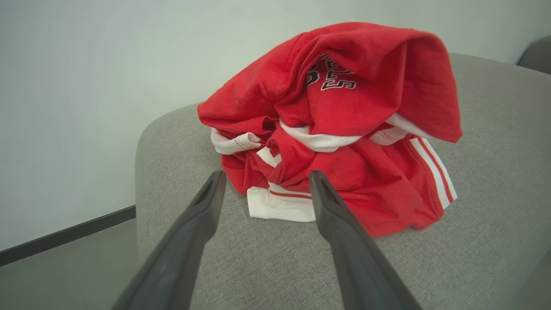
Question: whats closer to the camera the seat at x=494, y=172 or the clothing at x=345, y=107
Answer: The clothing

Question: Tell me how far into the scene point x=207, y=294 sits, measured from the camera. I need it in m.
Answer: About 0.160 meters

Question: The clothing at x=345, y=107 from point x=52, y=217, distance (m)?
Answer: About 0.744 meters

